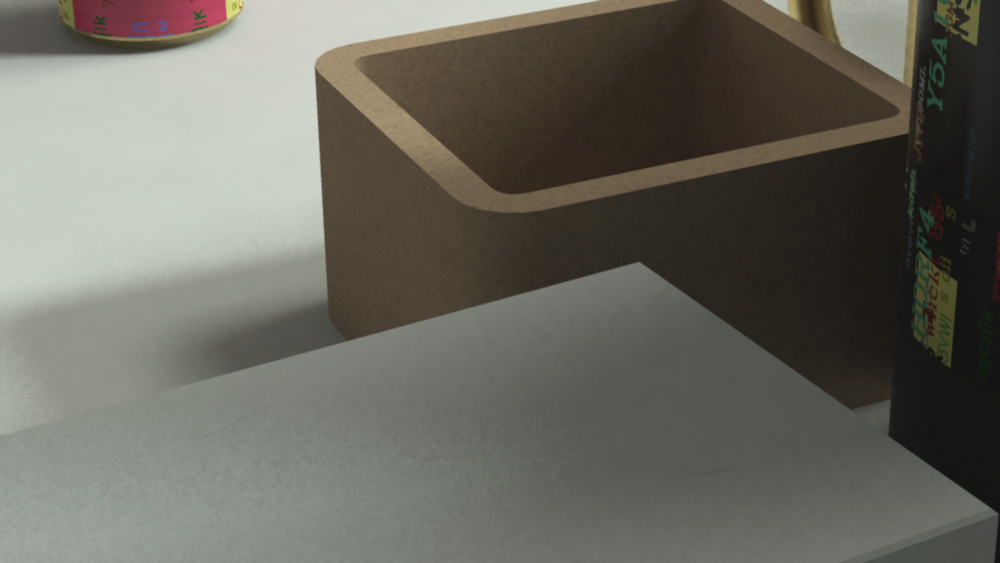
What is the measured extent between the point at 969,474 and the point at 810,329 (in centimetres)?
6.0

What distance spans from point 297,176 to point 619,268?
7.23 inches

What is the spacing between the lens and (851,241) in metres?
0.439

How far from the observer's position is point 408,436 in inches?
13.64

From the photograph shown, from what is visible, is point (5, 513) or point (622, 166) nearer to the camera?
point (5, 513)

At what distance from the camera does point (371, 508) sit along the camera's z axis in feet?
1.078

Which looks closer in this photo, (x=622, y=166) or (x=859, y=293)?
(x=859, y=293)

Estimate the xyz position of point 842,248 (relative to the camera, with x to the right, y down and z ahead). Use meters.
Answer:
(0.066, -0.006, 0.439)

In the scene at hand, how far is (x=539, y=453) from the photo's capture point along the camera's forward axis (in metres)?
0.341

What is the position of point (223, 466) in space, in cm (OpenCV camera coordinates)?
(-4.1, 2.7, 34.0)

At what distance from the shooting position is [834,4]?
66.7 centimetres

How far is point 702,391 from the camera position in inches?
14.06

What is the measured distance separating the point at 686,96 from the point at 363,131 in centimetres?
9.5

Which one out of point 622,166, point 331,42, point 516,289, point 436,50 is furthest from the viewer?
point 331,42

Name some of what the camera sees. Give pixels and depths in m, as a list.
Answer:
- bin (607, 112): 0.507 m

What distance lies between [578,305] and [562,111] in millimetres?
125

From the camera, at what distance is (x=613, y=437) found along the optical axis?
0.345 meters

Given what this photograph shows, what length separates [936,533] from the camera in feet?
1.054
